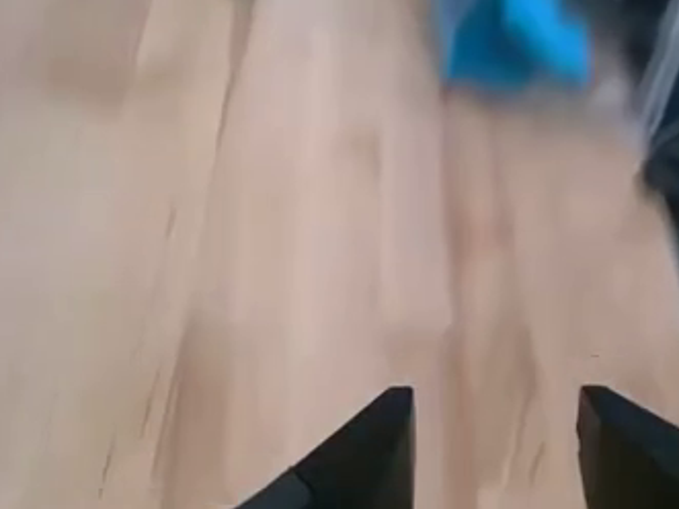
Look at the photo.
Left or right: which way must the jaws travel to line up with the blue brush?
right
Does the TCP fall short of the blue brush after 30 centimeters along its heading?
yes
